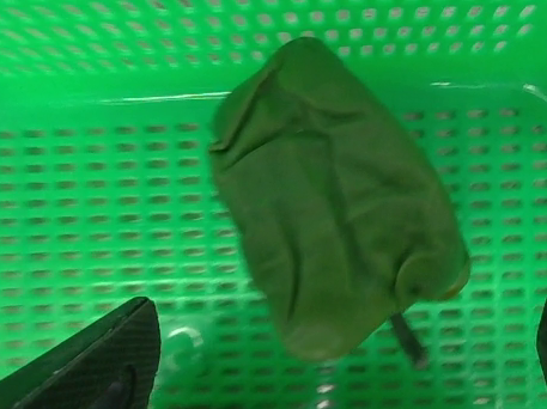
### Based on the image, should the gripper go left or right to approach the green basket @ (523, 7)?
right

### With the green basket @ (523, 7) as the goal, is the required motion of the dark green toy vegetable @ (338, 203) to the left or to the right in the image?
right

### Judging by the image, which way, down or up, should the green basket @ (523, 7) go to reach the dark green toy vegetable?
down

